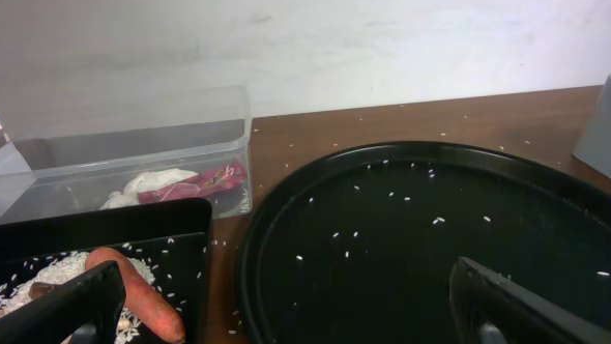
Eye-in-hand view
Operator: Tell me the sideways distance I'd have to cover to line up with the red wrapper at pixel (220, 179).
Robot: Left 2.8 in
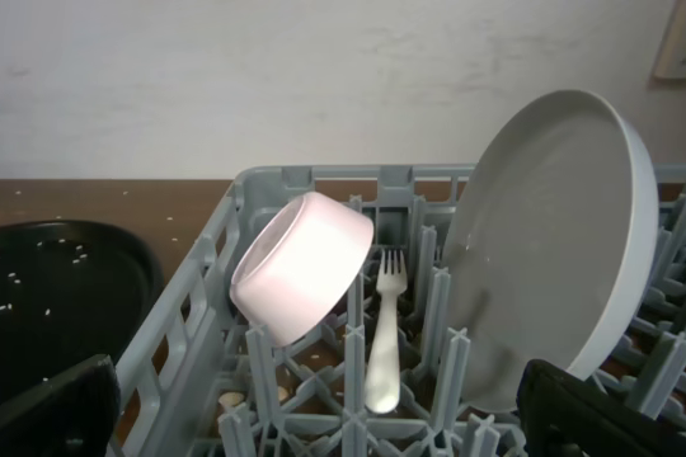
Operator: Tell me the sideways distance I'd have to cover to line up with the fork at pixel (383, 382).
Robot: Right 1.7 in
